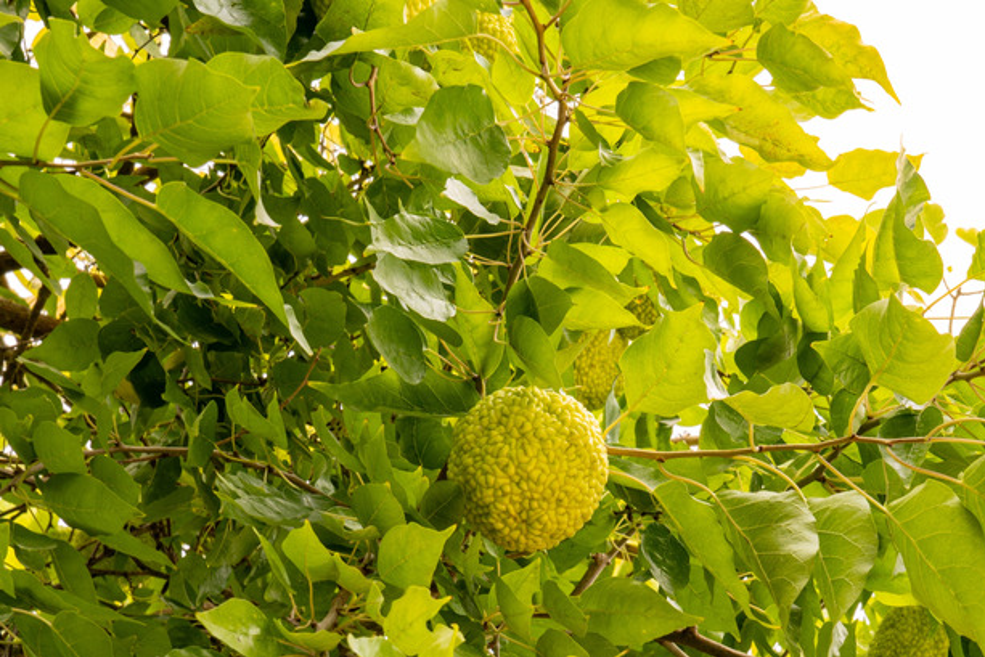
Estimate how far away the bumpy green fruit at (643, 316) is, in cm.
246.1
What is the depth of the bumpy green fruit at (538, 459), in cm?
217.6
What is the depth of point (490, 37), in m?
2.312
